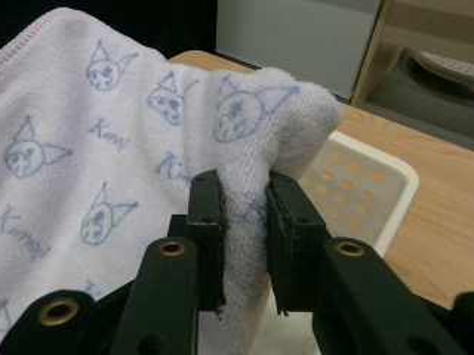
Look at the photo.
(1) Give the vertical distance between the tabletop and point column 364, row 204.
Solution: Approx. 5 cm
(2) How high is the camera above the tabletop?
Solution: Approx. 22 cm
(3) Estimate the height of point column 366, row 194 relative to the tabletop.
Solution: Approx. 6 cm
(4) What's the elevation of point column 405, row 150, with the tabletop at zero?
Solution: Approx. 0 cm
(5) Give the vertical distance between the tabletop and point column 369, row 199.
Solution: Approx. 5 cm
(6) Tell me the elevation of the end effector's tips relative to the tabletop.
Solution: Approx. 14 cm
